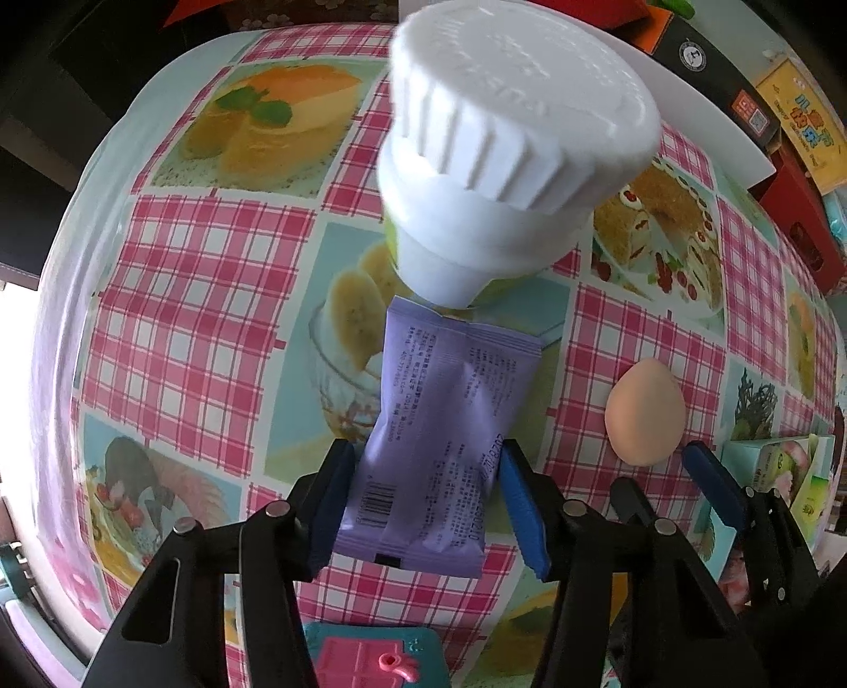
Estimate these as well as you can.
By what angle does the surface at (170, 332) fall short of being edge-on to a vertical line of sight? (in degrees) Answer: 90
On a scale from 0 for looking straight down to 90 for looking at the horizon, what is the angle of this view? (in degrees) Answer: 7
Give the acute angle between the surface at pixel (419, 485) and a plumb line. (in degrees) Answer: 80
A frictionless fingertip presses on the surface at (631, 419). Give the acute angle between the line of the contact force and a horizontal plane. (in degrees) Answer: 85
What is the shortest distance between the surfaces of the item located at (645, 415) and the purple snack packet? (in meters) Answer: 0.036
